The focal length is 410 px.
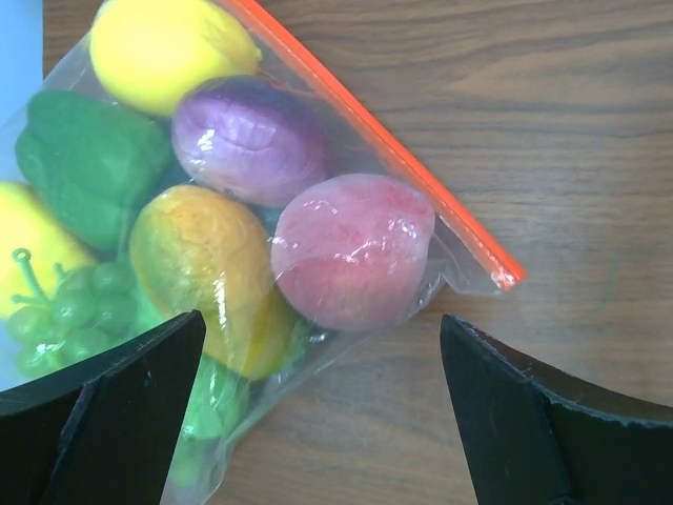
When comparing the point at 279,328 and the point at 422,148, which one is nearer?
the point at 279,328

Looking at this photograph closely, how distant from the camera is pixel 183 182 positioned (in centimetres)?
19.6

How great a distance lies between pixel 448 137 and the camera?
0.726 ft

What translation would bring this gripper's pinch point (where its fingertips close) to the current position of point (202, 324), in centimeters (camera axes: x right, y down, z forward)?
(-4.4, 0.1, 0.3)

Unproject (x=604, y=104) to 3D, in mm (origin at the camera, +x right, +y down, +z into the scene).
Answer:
(131, -76, 203)

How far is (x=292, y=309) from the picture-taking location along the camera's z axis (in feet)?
0.633

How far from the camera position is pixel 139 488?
0.335 ft

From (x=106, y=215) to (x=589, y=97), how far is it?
247mm

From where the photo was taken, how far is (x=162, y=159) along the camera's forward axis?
19.9 centimetres

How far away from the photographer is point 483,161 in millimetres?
217

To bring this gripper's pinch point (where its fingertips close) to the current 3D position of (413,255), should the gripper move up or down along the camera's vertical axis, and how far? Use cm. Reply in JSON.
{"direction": "up", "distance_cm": 2.5}

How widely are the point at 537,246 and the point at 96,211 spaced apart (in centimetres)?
22.3

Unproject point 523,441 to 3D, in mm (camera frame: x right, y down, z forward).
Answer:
(37, 38, 83)

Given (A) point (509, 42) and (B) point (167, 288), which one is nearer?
(B) point (167, 288)

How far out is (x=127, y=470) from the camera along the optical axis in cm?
9.7

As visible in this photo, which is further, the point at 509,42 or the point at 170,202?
the point at 509,42

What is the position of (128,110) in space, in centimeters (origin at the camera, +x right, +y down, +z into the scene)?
(-10.9, -7.3, 20.6)

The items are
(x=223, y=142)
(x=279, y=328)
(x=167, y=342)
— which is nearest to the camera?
(x=167, y=342)

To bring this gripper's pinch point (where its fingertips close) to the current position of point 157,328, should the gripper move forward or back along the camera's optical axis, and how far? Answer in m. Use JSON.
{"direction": "back", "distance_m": 0.025}

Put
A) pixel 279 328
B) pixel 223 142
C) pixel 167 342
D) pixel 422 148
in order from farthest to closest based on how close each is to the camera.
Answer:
1. pixel 422 148
2. pixel 279 328
3. pixel 223 142
4. pixel 167 342

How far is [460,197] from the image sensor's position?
221 millimetres

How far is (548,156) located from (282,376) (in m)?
0.181

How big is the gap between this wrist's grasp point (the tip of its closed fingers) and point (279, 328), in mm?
53

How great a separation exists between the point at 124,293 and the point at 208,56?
0.124 meters

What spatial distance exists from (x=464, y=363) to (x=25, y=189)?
0.234 meters

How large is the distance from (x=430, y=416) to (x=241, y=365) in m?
0.109

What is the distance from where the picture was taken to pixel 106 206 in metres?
0.197
